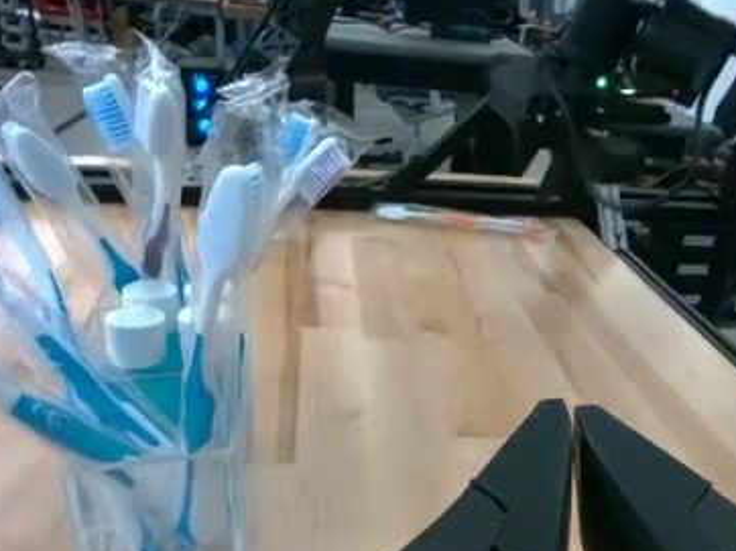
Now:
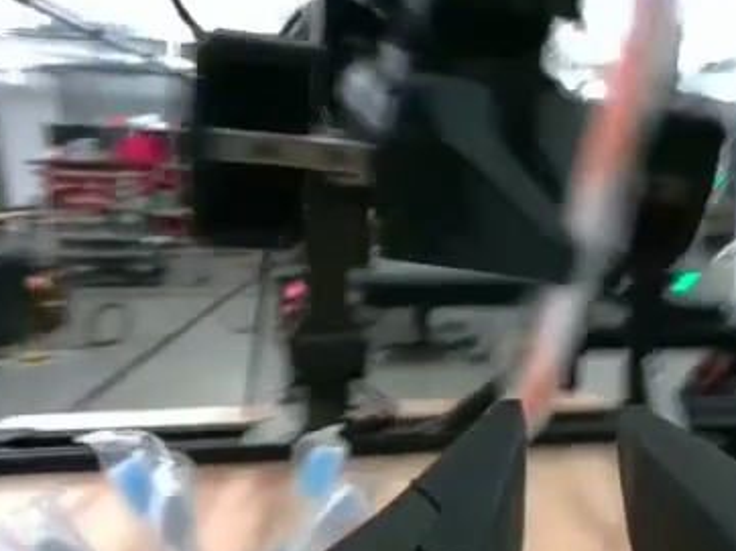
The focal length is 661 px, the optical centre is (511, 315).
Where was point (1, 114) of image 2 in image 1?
out of view
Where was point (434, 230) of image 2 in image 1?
moved
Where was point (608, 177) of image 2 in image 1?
moved
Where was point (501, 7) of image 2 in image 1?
out of view
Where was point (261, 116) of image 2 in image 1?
moved
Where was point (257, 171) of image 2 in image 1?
moved
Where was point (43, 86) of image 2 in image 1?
out of view
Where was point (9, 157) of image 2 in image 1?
out of view
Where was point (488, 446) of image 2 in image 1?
on the gripper
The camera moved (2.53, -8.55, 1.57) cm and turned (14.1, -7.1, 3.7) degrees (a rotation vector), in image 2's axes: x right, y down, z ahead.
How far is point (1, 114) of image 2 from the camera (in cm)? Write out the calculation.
In image 1: out of view, so can't triangulate
Depth ≈ 436.7 cm
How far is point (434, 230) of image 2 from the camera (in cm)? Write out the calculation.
In image 1: it moved, so can't triangulate
Depth ≈ 19.4 cm
